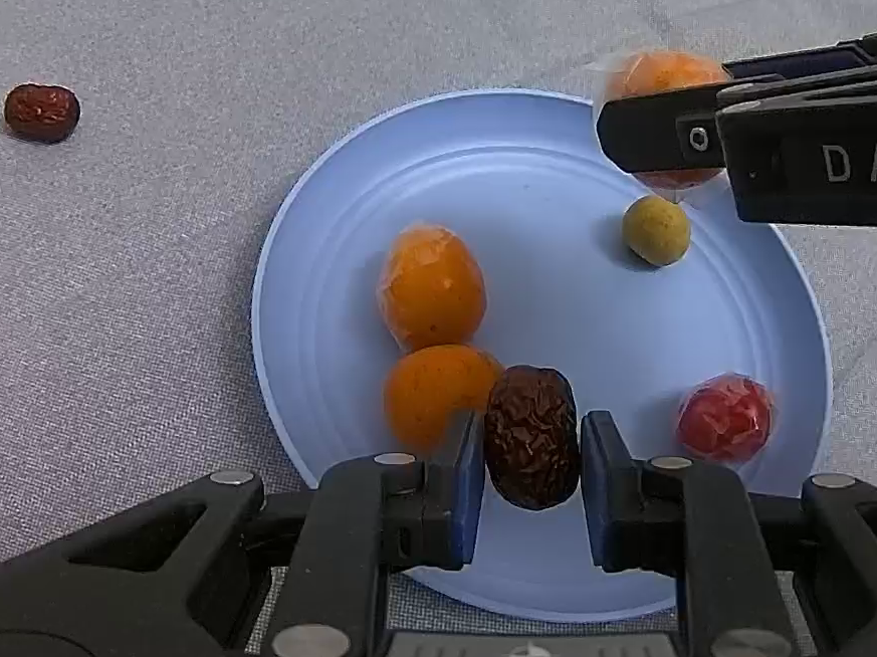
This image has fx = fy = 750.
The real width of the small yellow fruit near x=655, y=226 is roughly 1.0 inches.
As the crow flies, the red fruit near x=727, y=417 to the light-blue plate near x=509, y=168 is 4.9 inches.
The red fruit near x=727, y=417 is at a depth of 9.1 inches.
